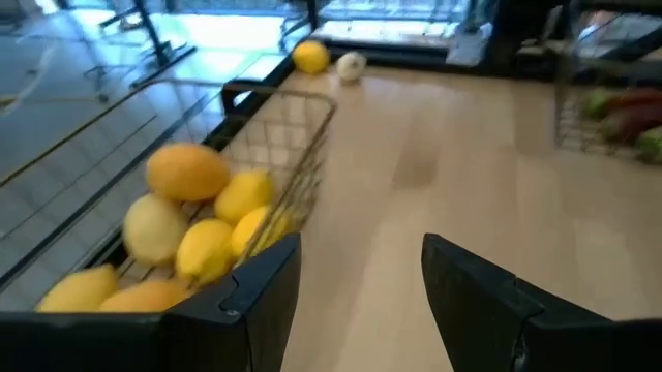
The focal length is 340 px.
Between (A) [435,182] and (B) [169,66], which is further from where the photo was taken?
(B) [169,66]

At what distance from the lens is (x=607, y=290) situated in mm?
284

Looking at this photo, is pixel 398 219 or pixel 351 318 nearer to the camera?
pixel 351 318

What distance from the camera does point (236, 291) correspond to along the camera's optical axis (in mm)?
65

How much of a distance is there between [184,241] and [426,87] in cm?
43.9

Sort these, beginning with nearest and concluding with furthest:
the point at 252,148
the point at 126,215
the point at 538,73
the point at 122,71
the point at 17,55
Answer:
the point at 126,215
the point at 252,148
the point at 538,73
the point at 122,71
the point at 17,55

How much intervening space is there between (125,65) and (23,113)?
2.656 feet

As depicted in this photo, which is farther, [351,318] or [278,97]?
[278,97]

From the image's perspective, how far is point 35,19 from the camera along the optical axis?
364.2 centimetres

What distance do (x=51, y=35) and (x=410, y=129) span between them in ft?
14.50

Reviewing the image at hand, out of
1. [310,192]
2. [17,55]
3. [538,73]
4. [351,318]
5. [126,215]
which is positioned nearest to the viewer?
[351,318]

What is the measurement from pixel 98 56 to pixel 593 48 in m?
3.61

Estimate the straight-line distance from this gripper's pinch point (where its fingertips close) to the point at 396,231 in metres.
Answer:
0.24

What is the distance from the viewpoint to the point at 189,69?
2638 mm

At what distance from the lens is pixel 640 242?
0.32m

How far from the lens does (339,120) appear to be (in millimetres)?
497

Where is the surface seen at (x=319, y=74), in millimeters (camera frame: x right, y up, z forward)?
(-27, 208, 605)

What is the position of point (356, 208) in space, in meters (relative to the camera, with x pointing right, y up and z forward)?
(0.025, -0.021, 0.371)

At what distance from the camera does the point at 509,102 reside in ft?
1.64

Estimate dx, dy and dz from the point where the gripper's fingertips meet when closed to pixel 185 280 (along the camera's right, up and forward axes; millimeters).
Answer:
(-138, -59, 178)

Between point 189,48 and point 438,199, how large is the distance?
3.18m

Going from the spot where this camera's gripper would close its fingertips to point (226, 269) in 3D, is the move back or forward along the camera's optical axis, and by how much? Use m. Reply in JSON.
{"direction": "forward", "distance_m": 0.183}

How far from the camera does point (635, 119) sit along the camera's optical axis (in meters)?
0.41

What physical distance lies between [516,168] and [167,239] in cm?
39.0

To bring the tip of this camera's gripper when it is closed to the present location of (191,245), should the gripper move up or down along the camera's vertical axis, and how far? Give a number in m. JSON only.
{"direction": "down", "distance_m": 0.029}

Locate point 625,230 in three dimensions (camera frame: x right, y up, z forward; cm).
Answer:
(28.7, -4.1, 32.6)

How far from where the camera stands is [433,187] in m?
0.39
